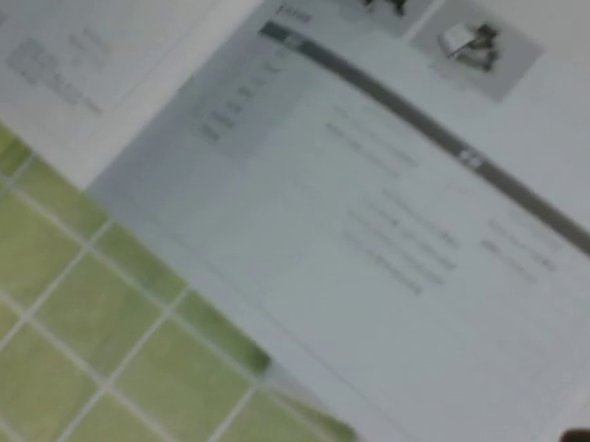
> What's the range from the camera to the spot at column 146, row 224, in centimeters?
33.4
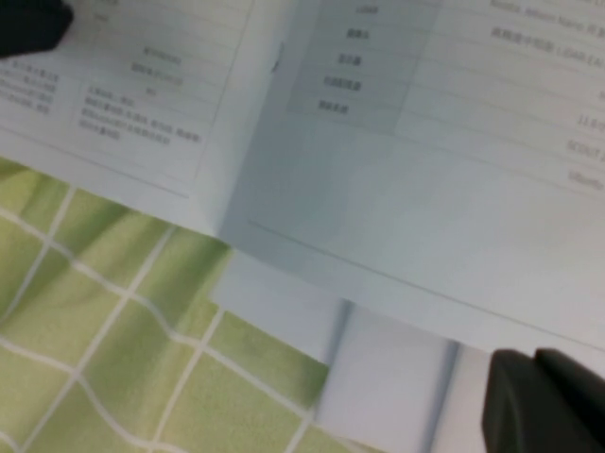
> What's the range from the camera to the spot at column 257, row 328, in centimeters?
21.1
